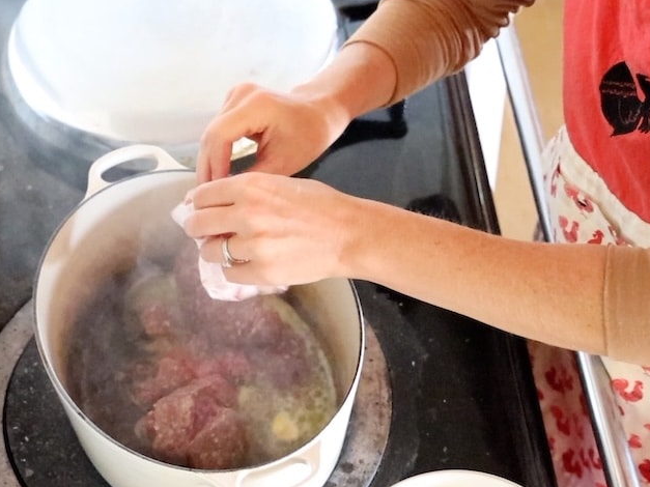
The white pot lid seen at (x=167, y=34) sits 1.22 metres from the camera.
